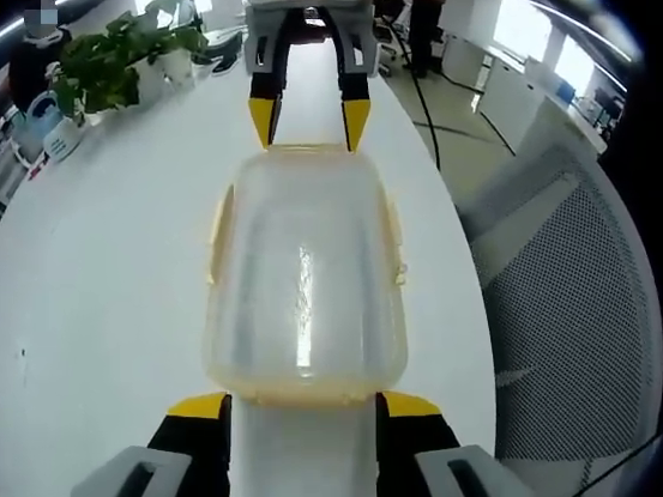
How wide must the gripper open to fit around the container at pixel 305,331 (centimetres)? Tell me briefly.
Answer: About 17 cm across.
From the camera, how far is the container at pixel 305,331 (centimetres)? Tell me briefly.
Answer: Roughly 20 cm.
